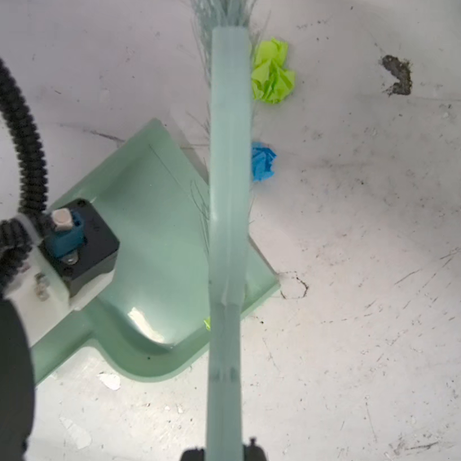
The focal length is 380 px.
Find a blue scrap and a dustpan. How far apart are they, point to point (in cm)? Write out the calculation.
Blue scrap: at (265, 156), depth: about 28.7 cm
Dustpan: at (144, 325), depth: about 29.4 cm
Offset across the image: about 15.2 cm
Depth offset = 29.4 - 28.7 = 0.7 cm
Straight-line distance = sqrt(offset across the image^2 + depth offset^2) = sqrt(15.2^2 + 0.7^2) = 15.2 cm
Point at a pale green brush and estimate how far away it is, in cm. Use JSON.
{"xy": [231, 107], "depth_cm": 9.1}
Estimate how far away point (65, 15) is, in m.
0.304
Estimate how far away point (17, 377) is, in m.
0.100
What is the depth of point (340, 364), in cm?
28.5
